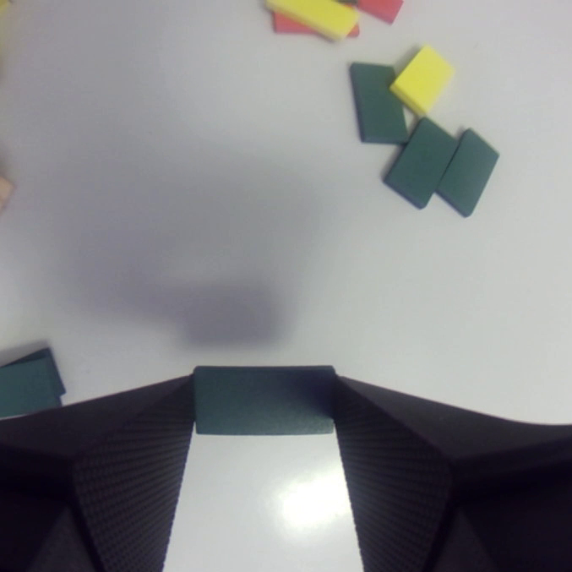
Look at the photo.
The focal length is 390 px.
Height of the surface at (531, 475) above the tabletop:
10.8 centimeters
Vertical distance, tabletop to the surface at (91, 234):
0.0 centimeters
